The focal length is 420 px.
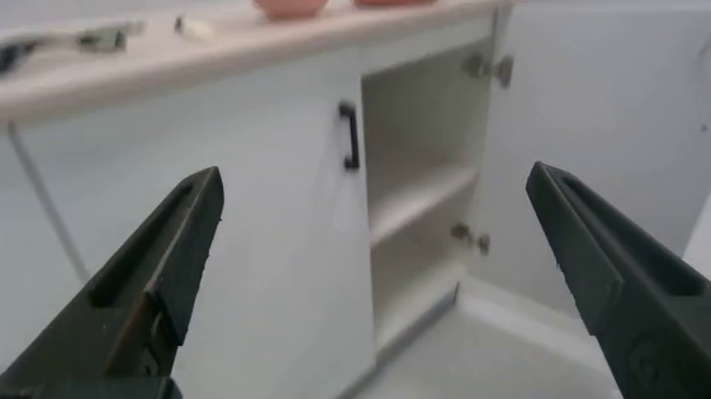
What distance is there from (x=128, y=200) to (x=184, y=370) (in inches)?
9.82

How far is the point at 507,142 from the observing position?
860mm

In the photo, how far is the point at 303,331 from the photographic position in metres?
0.68

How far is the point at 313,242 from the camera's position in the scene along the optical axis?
62.3 centimetres

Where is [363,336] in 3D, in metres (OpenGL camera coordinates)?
(0.013, -0.271, -0.818)

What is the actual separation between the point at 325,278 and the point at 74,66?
44.1cm

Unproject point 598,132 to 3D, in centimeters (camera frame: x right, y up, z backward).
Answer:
(43.7, 12.1, -75.0)

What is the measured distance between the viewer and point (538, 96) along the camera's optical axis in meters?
0.79

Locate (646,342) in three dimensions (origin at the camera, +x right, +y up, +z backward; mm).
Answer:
(54, -27, -78)

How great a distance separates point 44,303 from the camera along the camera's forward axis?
381 mm

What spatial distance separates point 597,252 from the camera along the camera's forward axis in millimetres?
92

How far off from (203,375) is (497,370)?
71.7cm

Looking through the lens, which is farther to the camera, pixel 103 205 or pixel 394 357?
pixel 394 357

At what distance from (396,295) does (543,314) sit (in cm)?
34.9

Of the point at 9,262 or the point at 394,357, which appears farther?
the point at 394,357

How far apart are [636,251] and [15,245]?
44.2 cm

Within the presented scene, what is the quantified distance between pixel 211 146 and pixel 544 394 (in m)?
0.91

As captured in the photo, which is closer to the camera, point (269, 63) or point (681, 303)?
point (681, 303)

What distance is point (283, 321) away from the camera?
2.069 feet

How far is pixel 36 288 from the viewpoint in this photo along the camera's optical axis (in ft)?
1.22

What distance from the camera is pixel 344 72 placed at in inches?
21.74

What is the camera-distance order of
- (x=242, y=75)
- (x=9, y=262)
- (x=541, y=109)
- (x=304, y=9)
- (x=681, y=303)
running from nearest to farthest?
1. (x=681, y=303)
2. (x=9, y=262)
3. (x=242, y=75)
4. (x=304, y=9)
5. (x=541, y=109)

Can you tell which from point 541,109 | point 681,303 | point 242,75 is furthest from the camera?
point 541,109
